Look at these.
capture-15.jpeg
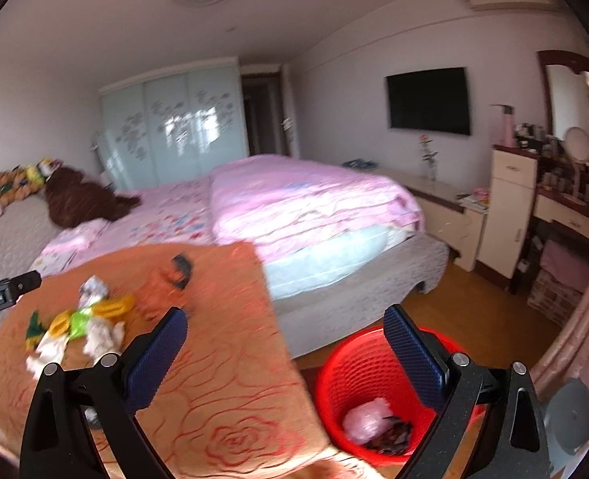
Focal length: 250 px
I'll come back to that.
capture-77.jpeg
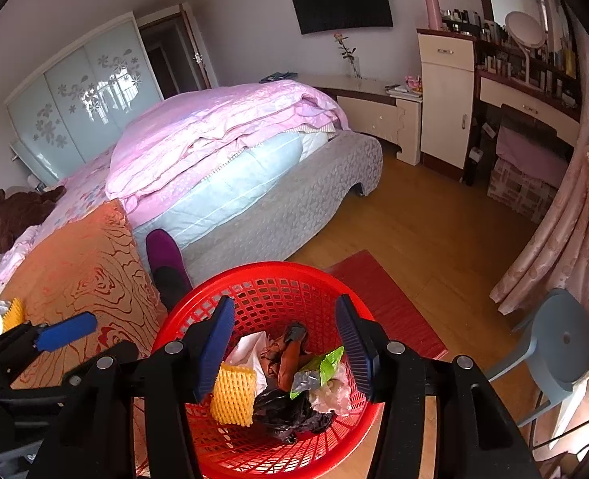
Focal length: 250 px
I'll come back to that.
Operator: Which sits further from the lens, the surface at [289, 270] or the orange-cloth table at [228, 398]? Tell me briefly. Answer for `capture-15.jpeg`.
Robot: the surface at [289, 270]
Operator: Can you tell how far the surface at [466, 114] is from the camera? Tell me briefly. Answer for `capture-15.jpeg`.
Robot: I'd estimate 126.3 centimetres.
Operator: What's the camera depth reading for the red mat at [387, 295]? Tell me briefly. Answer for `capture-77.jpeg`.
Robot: The depth is 38.1 centimetres.
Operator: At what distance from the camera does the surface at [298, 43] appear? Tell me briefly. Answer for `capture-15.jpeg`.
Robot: 266.1 centimetres or so.
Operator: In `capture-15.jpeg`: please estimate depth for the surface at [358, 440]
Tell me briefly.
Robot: Close to 26.7 centimetres.
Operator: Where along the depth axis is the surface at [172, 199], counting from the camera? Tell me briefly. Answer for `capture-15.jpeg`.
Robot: Estimated at 159.3 centimetres.
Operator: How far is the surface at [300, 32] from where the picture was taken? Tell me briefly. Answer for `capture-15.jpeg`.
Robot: Its depth is about 226.1 centimetres.
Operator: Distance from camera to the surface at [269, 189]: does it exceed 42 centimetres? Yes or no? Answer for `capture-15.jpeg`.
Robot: yes
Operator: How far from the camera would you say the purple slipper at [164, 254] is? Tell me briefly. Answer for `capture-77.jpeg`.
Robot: 62.2 centimetres from the camera.
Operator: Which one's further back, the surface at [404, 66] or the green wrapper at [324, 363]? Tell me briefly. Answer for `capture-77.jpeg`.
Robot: The surface at [404, 66] is the more distant one.
